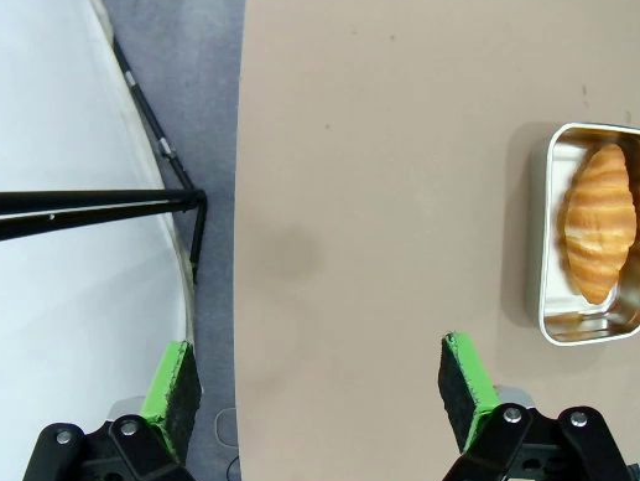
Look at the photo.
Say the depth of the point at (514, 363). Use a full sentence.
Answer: The camera is separated from the point at (514, 363) by 392 millimeters.
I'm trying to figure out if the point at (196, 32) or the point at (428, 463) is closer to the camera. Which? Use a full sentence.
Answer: When the point at (196, 32) and the point at (428, 463) are compared by distance to the camera, the closer is the point at (428, 463).
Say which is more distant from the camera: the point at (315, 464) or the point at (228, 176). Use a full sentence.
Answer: Depth comparison of the point at (315, 464) and the point at (228, 176): the farther is the point at (228, 176).
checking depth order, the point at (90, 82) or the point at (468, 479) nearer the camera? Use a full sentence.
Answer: Of the point at (90, 82) and the point at (468, 479), the lower depth value goes to the point at (468, 479).
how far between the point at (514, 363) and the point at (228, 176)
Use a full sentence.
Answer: A string stretched from the point at (514, 363) to the point at (228, 176) would measure 1006 millimeters.
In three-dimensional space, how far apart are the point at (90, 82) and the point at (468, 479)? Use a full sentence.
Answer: The distance from the point at (90, 82) to the point at (468, 479) is 1268 millimeters.
